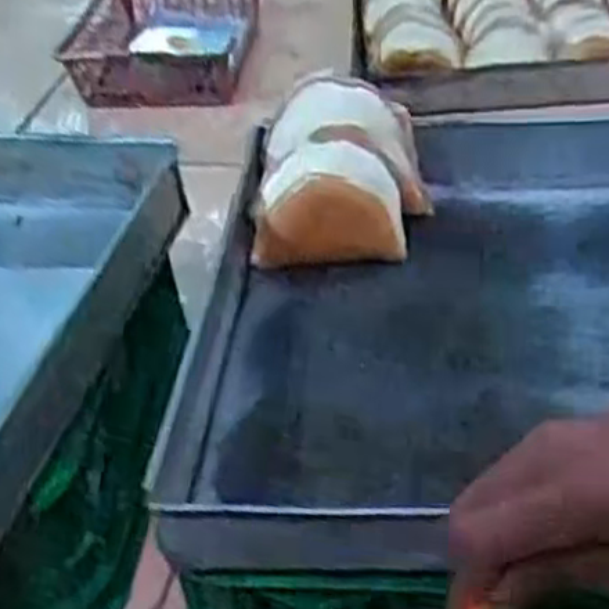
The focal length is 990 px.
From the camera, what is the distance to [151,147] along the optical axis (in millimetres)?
844

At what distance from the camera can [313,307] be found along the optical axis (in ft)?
2.390

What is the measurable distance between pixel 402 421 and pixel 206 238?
55.7 cm

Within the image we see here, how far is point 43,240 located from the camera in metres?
0.885

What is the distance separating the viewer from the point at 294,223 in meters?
0.762

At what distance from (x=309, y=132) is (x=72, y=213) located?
0.226 meters

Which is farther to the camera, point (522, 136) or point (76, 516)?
point (522, 136)

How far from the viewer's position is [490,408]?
0.635 meters

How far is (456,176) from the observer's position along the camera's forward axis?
2.727 ft

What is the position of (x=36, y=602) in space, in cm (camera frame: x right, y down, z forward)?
(-18.8, 20.9, 69.2)

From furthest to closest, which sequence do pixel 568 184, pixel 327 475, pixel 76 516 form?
1. pixel 568 184
2. pixel 76 516
3. pixel 327 475

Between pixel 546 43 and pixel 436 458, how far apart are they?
0.811 meters

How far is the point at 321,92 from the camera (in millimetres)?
788

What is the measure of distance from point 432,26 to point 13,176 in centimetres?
64.9

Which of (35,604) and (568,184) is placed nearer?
(35,604)

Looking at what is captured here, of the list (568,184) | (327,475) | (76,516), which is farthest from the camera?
(568,184)

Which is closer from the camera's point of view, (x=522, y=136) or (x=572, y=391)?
(x=572, y=391)

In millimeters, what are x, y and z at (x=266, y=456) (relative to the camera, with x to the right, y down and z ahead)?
(-24, 95, 621)

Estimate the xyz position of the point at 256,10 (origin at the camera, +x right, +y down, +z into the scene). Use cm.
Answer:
(-6.4, -41.0, 149.8)

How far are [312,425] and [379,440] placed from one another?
46 mm

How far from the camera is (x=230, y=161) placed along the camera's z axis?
1.285 metres

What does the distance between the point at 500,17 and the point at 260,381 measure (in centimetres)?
80.3

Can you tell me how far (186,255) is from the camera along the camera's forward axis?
108.9cm
